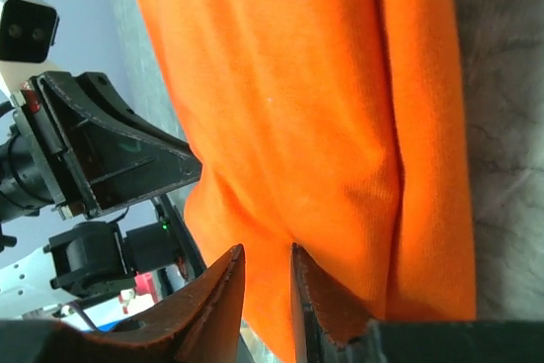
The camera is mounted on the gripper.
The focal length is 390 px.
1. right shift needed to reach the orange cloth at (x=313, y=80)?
Yes.
